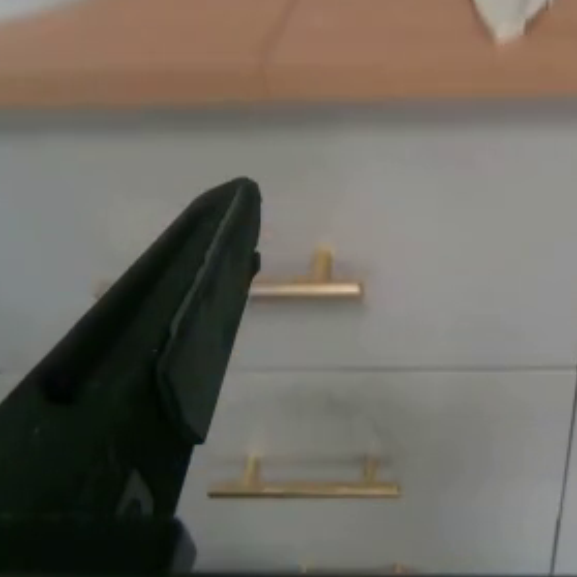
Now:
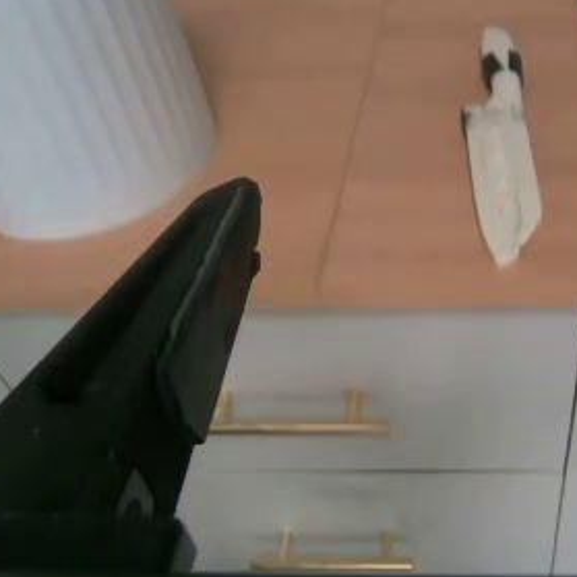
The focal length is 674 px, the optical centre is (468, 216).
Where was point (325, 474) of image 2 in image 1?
[294, 374]
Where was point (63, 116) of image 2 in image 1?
out of view
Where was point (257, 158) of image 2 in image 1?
out of view
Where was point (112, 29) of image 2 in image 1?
out of view
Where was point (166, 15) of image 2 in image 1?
out of view
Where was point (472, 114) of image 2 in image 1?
out of view
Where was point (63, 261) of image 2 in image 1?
out of view
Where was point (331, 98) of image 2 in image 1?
out of view
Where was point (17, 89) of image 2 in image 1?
out of view
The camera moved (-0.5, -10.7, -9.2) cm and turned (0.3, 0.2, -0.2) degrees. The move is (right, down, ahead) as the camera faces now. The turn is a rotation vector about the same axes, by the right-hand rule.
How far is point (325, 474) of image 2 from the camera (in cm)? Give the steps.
In image 1: (294, 374)
Lens distortion: small
Corrected for the turn = (294, 374) rotated by (-0.3, -0.2, 0.2) degrees = (291, 377)
Disparity in y = 377 - 474 = -97 px
Pixels from centre = 377 - 216 = 161 px
Depth = (focal length * move down - pixels from centre * move ahead) / disparity = (674 * (-10.7) - 161 * (-9.2)) / (-97) = (-7211.8 - (-1481.2)) / (-97) = -5730.6 / (-97) = 59.1 cm
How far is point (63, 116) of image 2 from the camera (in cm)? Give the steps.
In image 1: out of view, so can't triangulate
Depth: about 36.9 cm
